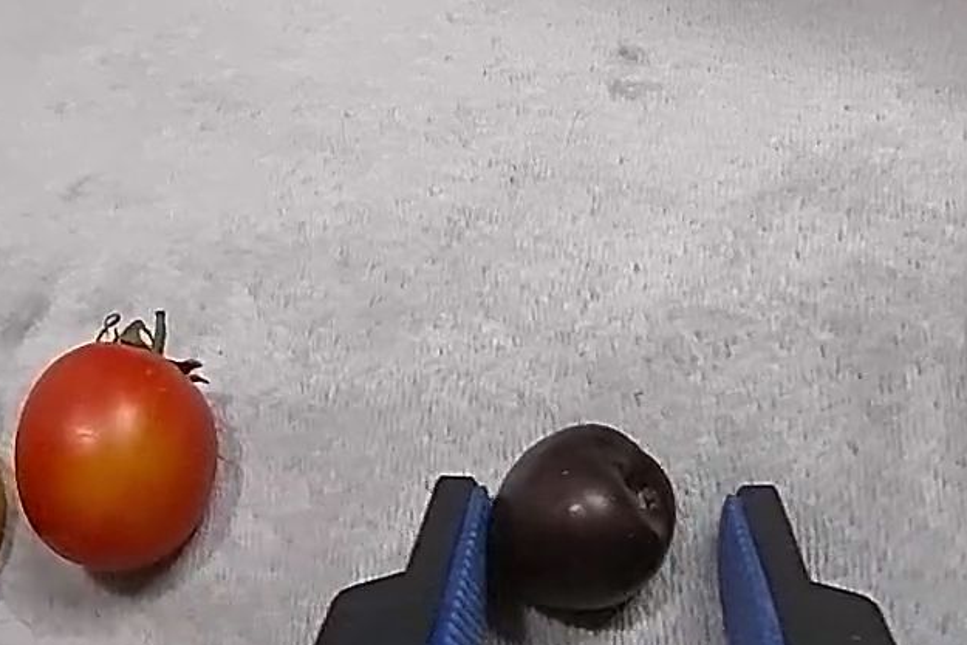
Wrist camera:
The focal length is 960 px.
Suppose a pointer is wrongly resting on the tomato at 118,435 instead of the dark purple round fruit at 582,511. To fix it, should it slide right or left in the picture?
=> right
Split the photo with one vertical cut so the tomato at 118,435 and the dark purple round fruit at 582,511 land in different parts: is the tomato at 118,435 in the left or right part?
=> left
